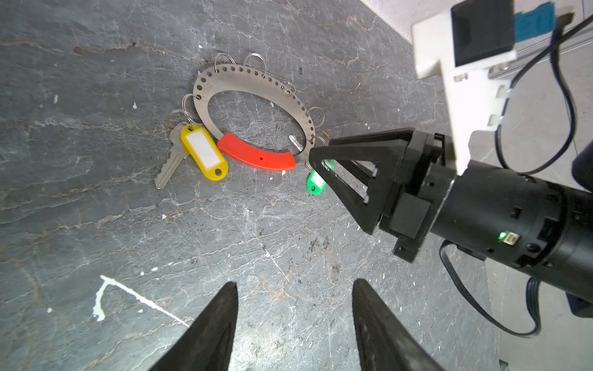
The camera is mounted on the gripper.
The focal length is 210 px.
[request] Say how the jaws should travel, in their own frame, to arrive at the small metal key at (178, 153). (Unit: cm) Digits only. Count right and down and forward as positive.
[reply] [-9.2, -2.9, 9.4]
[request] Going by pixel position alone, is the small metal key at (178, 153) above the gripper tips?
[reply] yes
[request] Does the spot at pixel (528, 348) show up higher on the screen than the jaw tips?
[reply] no
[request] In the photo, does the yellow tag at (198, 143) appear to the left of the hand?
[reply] yes
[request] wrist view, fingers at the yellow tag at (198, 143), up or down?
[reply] up
